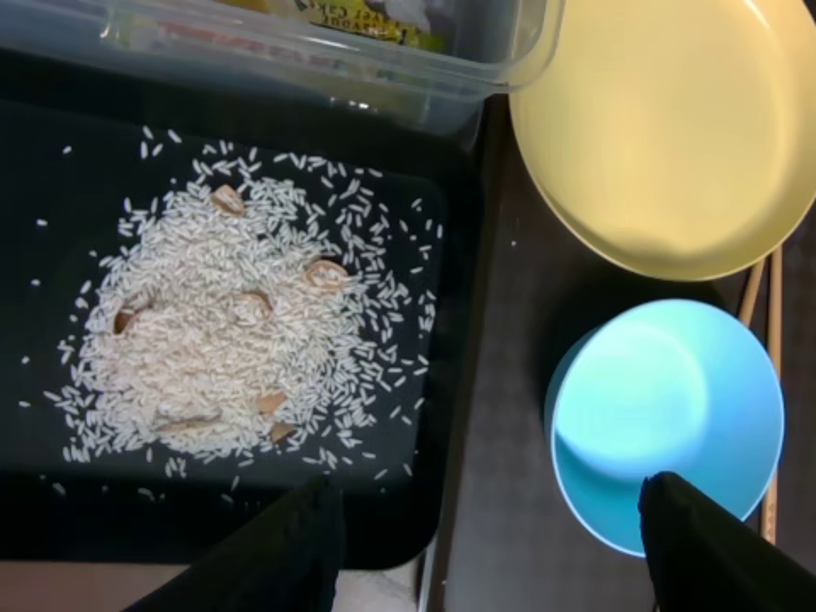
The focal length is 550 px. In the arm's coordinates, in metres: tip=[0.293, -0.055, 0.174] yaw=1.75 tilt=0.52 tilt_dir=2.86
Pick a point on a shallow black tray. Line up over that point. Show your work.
Shallow black tray: at (51, 104)
Going straight down, the gripper lands at: (395, 376)
Gap right in the image ≈ -0.145 m
Gap up in the image ≈ 0.118 m
Image right, in the arm's axes = (cos(yaw), sin(yaw)) = (cos(1.75), sin(1.75)) = (-0.178, 0.984)
Image up, in the arm's axes = (-sin(yaw), cos(yaw)) = (-0.984, -0.178)
Move = gap right × image right + gap up × image up = -0.145 × (-0.178, 0.984) + 0.118 × (-0.984, -0.178) = (-0.090, -0.164) m
Goal = tip + move = (0.293, -0.055) + (-0.090, -0.164) = (0.203, -0.219) m
Distance to move = √((-0.090)² + (-0.164)²) = 0.187 m
Lined up before moving (within 0.02 m)? 0.187 ≥ 0.02, so no
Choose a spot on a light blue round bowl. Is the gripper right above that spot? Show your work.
Light blue round bowl: at (663, 402)
Going straight down, the gripper lands at: (395, 376)
Gap right in the image ≈ 0.144 m
Gap up in the image ≈ -0.016 m
Image right, in the arm's axes = (cos(yaw), sin(yaw)) = (cos(1.75), sin(1.75)) = (-0.178, 0.984)
Image up, in the arm's axes = (-sin(yaw), cos(yaw)) = (-0.984, -0.178)
Move = gap right × image right + gap up × image up = 0.144 × (-0.178, 0.984) + (-0.016) × (-0.984, -0.178) = (-0.010, 0.145) m
Goal = tip + move = (0.293, -0.055) + (-0.010, 0.145) = (0.283, 0.090) m
Distance to move = √((-0.010)² + 0.145²) = 0.145 m
Lined up (within 0.02 m)? 0.145 ≥ 0.02, so no
